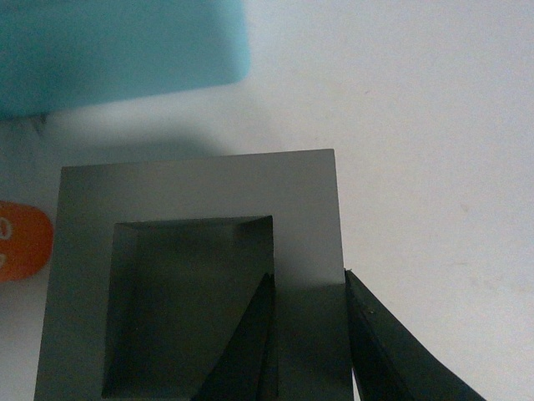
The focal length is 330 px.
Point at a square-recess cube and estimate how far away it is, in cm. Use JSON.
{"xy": [165, 246], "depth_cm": 11.2}
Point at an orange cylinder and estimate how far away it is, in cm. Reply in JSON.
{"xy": [27, 230], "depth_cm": 18.1}
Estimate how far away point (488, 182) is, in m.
0.182
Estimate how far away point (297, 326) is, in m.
0.088
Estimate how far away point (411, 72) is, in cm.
19.7
